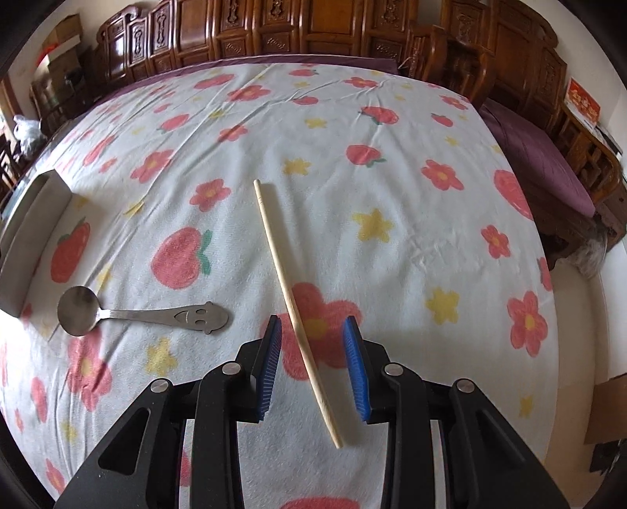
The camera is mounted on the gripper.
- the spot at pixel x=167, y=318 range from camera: 13 cm
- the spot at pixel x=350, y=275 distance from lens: 15 cm
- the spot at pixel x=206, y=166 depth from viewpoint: 20 cm
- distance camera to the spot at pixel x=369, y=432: 10 cm
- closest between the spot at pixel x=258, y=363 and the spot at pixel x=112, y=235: the spot at pixel x=258, y=363
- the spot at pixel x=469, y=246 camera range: 16 cm
